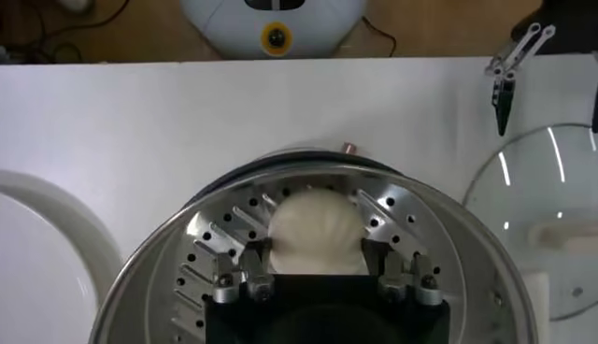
For the surface at (487,126) and the perforated tray at (411,220), how much farther from the camera is the first? -> 14.6 centimeters
Does the surface at (237,95) fall at a range of less than 20 centimeters from the camera? (yes/no) -> no
Say the depth of the surface at (406,38). -> 111.3 centimeters
need distance the perforated tray at (411,220) to the surface at (237,95) -> 25.1 centimeters
Estimate the camera's range to the surface at (95,27). -> 100.8 centimeters
Work out how far the surface at (80,321) is from the camera's viewpoint. -> 38.8 centimeters
The surface at (263,120) is less than 100 centimeters from camera, true? (yes/no) -> yes
Estimate the distance between the camera and the surface at (347,45). -> 107.7 centimeters
